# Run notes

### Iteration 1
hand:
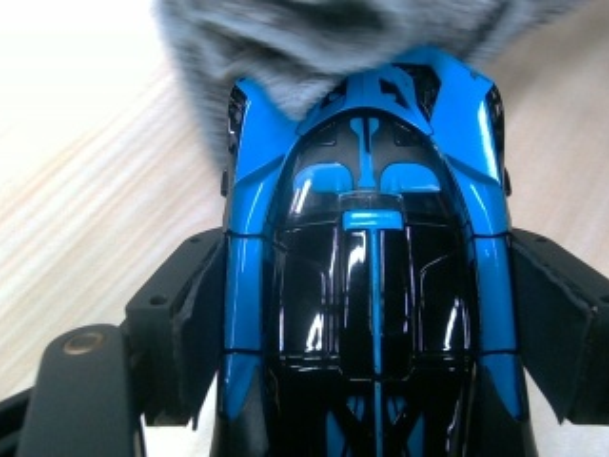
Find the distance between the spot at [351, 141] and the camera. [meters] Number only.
0.088


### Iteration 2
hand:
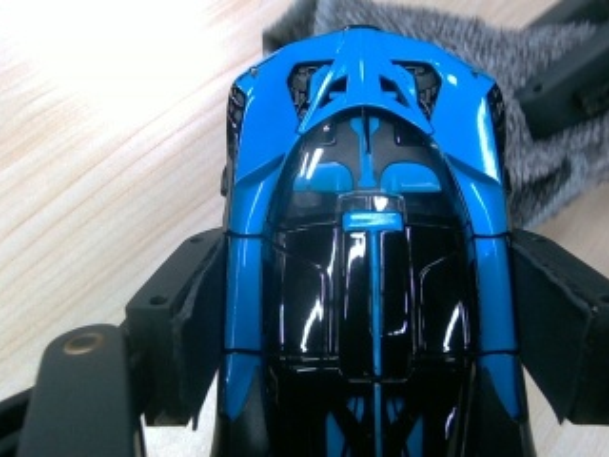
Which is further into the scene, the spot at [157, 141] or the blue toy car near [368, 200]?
spot at [157, 141]

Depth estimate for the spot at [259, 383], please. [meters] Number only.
0.078

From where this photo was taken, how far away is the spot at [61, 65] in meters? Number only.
0.224


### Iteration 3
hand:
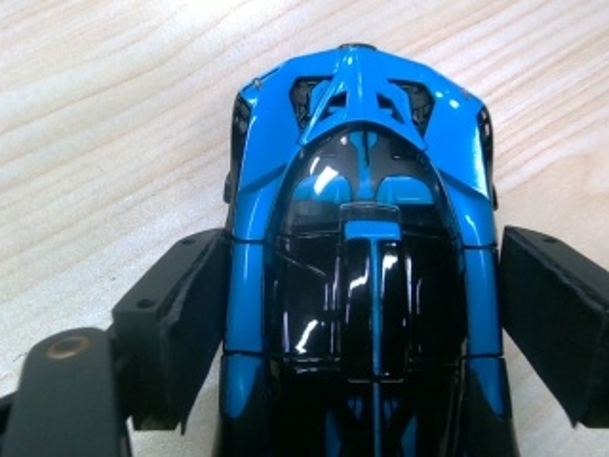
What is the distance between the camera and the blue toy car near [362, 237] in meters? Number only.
0.079

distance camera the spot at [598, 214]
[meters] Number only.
0.124

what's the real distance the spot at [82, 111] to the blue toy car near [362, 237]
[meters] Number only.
0.103

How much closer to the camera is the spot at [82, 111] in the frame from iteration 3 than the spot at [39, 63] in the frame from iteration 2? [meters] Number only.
0.092


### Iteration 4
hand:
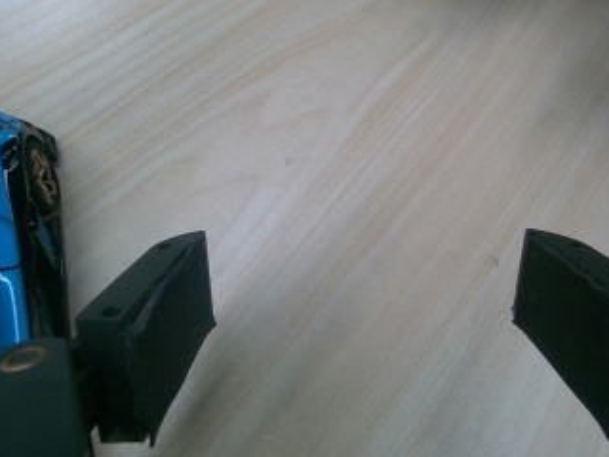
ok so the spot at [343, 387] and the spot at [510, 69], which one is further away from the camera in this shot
spot at [510, 69]

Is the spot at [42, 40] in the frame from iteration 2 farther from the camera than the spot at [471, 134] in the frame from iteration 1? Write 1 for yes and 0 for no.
1

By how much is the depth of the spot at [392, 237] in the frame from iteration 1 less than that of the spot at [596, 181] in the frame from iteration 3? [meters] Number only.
0.048

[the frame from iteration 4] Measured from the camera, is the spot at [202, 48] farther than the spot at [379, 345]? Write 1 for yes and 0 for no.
1

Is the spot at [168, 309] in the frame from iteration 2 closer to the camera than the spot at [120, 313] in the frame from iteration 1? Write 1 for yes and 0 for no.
1

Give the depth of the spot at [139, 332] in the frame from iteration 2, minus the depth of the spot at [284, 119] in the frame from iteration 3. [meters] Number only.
-0.025

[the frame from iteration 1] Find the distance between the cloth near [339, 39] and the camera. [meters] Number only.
0.099

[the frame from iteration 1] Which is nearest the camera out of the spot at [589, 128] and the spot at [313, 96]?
spot at [313, 96]

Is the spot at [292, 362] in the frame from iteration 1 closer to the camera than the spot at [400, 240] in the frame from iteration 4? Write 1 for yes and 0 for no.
1

